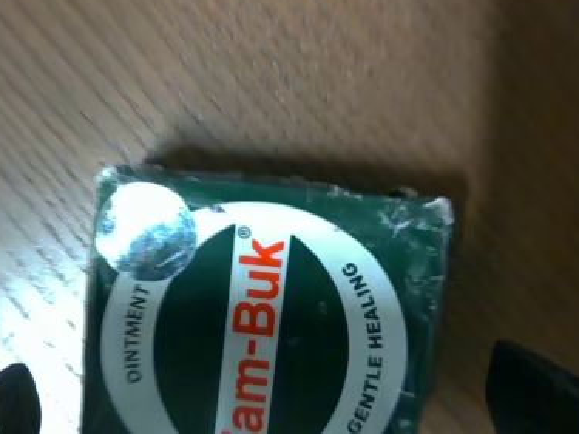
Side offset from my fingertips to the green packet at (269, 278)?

right: 0.4 cm

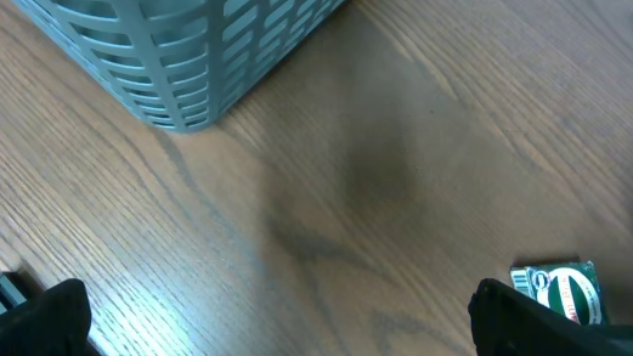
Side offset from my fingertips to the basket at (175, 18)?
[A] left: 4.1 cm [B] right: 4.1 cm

A

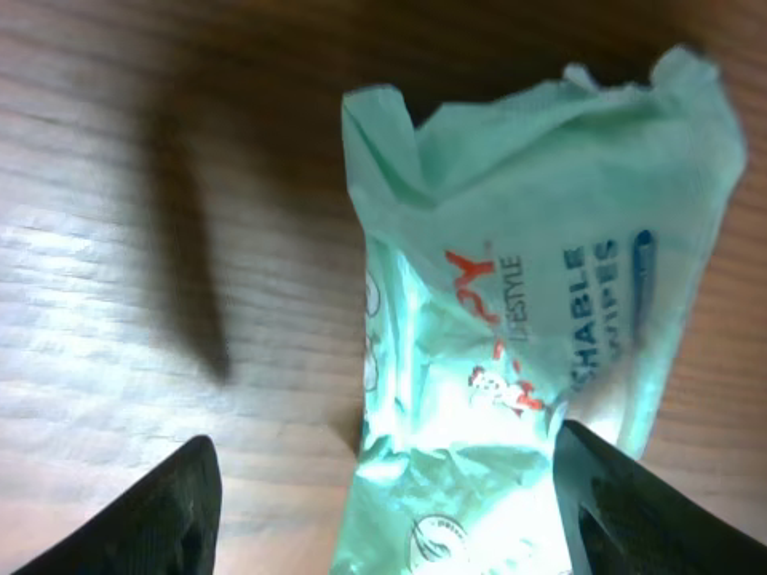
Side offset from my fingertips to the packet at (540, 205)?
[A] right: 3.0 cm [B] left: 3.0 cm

A

